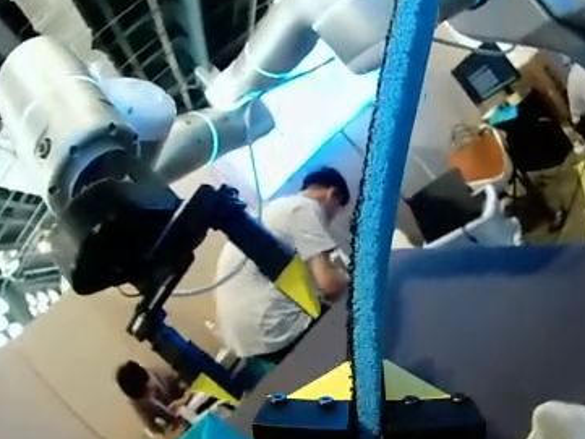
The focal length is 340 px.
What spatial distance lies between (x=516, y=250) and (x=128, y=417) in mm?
2608

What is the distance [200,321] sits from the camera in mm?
2422

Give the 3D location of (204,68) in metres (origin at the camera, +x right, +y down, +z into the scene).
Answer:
(-1.710, -2.705, 5.728)

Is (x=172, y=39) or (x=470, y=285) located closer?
(x=470, y=285)

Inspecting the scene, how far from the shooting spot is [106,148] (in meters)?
0.226

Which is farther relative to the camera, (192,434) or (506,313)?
(192,434)

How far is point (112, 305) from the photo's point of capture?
253.1 cm

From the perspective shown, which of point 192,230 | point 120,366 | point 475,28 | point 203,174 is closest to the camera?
point 192,230

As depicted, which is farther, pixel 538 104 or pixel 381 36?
pixel 538 104

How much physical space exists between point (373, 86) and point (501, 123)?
99.8 centimetres

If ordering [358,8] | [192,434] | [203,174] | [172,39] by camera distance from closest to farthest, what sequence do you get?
[358,8], [192,434], [203,174], [172,39]

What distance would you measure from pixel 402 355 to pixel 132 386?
1.915 meters

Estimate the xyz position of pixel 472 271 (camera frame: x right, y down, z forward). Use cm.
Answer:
(32.9, 9.7, 56.6)

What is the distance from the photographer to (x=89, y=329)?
2286 millimetres

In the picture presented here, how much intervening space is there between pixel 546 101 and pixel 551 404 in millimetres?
2748

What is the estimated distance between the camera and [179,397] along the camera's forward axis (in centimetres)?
191.0

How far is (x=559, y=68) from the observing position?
1921 millimetres

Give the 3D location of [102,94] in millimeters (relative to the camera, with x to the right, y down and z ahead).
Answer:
(-168, -104, 248)

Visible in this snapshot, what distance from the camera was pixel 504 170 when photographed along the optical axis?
5.124 feet

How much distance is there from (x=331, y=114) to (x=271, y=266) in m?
1.818

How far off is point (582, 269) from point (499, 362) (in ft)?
0.560

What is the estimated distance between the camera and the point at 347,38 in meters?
0.357

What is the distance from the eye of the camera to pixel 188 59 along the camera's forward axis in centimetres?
564.3
